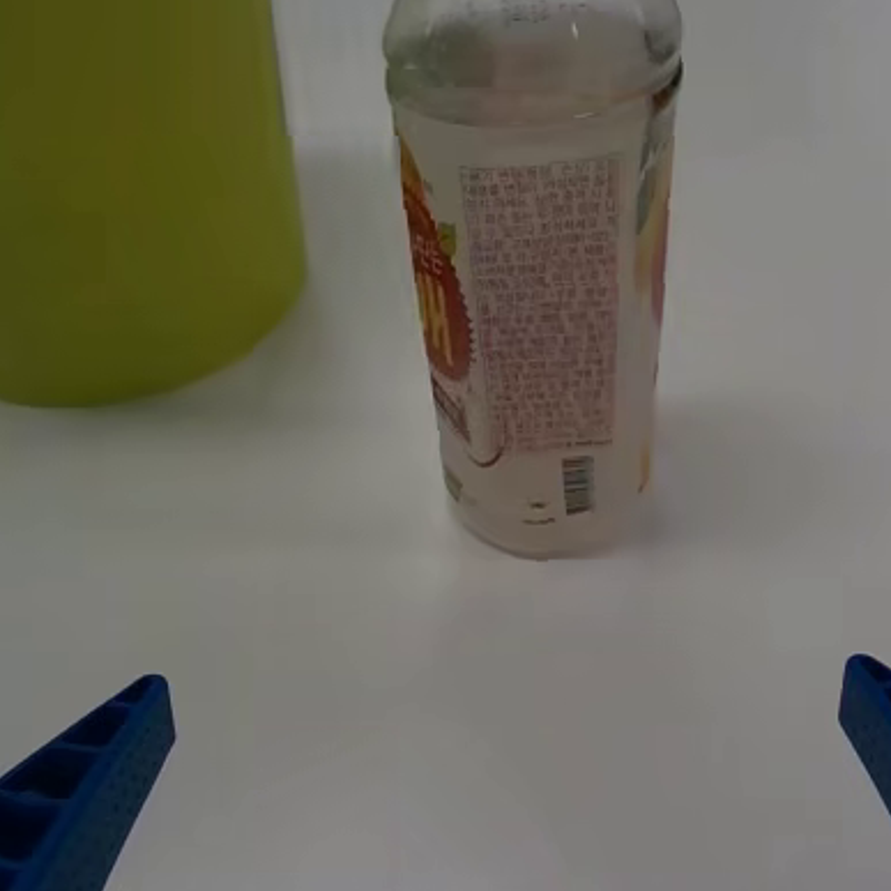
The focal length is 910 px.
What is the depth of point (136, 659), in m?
0.259
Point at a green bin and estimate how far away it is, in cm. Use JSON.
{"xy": [113, 61], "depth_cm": 26.6}
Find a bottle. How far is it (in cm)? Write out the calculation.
Location: (544, 222)
Edges: (394, 126), (675, 126)
Span in pixels = 675 - 394 = 281 px
Actual span: about 6.3 cm
Distance = focal length * actual span / span in pixels = 910 * 6.3 / 281 = 20.4 cm
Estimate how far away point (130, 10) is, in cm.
26.1
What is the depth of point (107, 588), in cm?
27.9
